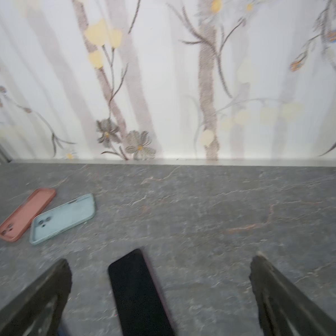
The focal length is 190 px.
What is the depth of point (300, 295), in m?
0.070
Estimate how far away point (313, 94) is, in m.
0.400
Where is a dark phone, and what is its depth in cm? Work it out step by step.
Location: (136, 290)
Edge pixels: (115, 304), (159, 291)
Span in the image = sqrt((159 - 115)^2 + (304 - 291)^2) = 46 px
True span: about 7.3 cm
Depth = focal length * true span / span in the image = 190 * 7.3 / 46 = 30.2 cm
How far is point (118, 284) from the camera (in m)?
0.324
